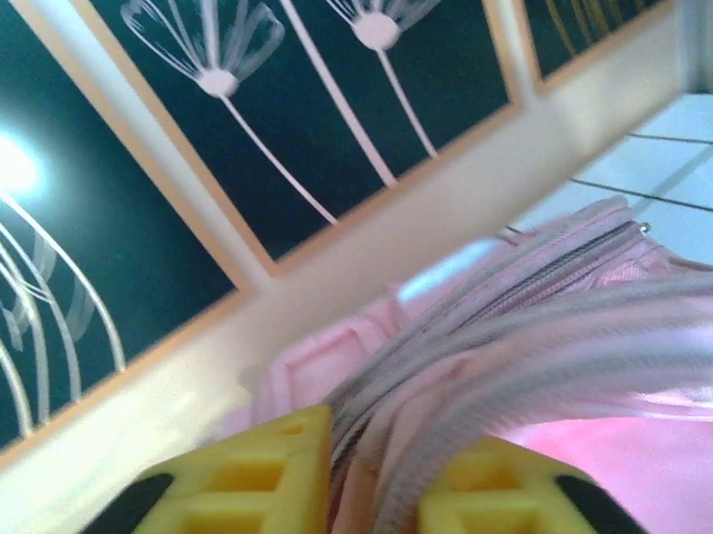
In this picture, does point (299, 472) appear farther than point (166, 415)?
No

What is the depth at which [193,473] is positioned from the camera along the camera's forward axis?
6.4cm

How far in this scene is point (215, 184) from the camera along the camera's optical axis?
0.386 meters

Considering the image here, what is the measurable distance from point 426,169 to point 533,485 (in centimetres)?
42.5

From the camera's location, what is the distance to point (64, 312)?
0.373 m

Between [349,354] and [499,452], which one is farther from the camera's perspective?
[349,354]

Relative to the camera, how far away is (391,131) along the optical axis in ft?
1.422

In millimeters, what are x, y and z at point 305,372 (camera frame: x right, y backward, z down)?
(-43, -388, 90)

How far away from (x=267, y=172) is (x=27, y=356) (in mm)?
260

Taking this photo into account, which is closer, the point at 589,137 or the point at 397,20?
the point at 397,20

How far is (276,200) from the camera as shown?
0.413m

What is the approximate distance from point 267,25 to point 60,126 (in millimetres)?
179

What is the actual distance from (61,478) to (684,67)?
33.25 inches

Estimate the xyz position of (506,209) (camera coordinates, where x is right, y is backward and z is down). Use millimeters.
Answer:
(177, -512, -70)

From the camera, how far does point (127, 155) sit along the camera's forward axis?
0.351 metres

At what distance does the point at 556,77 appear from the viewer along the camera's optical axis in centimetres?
48.6

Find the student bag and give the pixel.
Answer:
(535,323)

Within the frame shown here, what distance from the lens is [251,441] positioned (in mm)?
75
